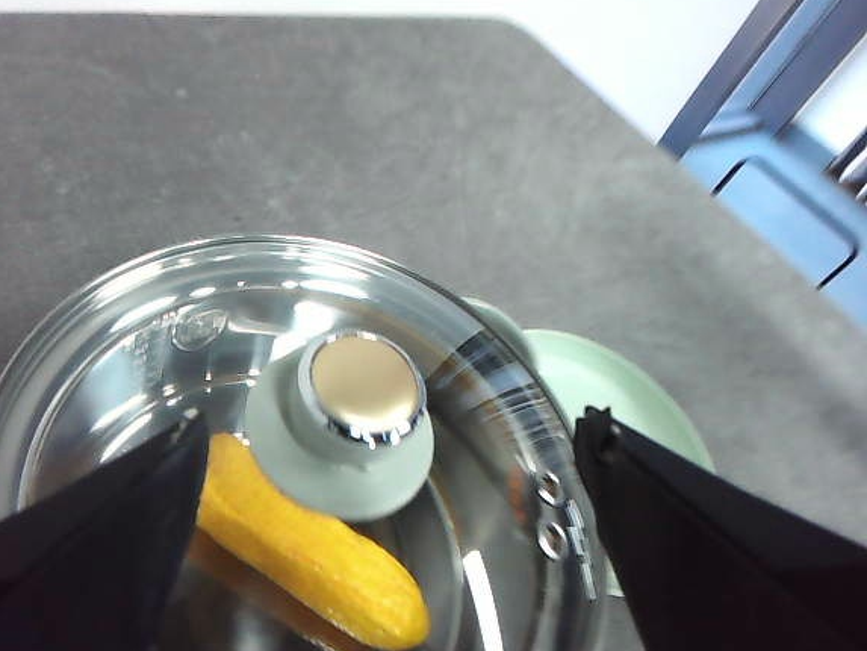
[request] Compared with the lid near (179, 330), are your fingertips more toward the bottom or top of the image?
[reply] bottom
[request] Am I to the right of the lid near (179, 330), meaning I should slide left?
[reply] yes
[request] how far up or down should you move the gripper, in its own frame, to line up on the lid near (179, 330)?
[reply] down: 62 mm
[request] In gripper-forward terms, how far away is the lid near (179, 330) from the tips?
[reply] 190 mm
